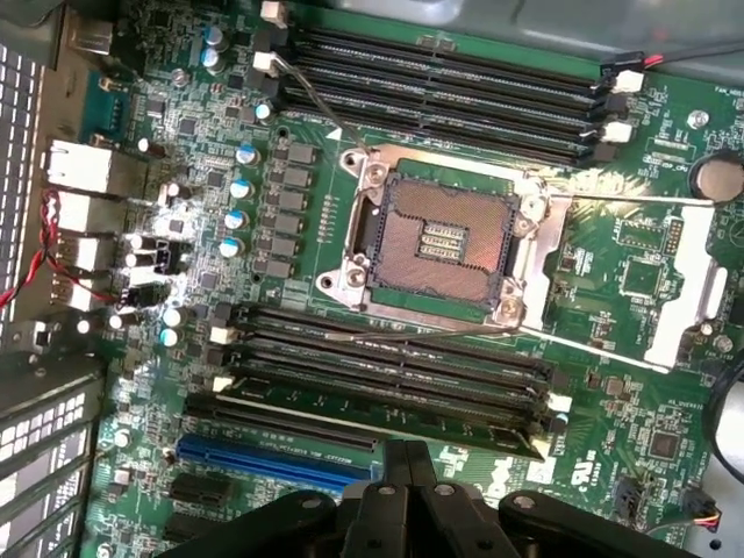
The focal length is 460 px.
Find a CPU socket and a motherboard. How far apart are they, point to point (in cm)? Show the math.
CPU socket: at (460, 244), depth: about 20.7 cm
Motherboard: at (484, 264), depth: about 20.6 cm
Offset in the image plane: about 1.4 cm
Depth offset = 20.7 - 20.6 = 0.1 cm
Distance = sqrt(offset in the image plane^2 + depth offset^2) = sqrt(1.4^2 + 0.1^2) = 1.4 cm
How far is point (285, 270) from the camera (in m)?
0.204
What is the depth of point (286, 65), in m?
0.191
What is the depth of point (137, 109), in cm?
20.7
